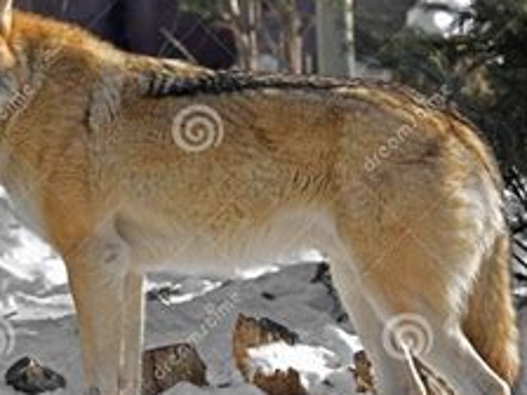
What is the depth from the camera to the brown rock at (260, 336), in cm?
742.2
